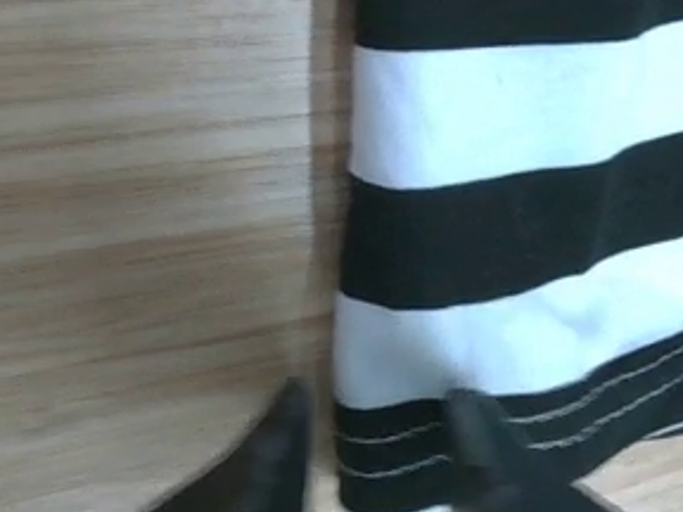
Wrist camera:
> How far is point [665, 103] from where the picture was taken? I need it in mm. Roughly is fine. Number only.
148
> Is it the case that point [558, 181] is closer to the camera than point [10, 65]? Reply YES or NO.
NO
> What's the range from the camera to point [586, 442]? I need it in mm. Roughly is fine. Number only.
162
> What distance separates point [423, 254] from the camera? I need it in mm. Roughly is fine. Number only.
136
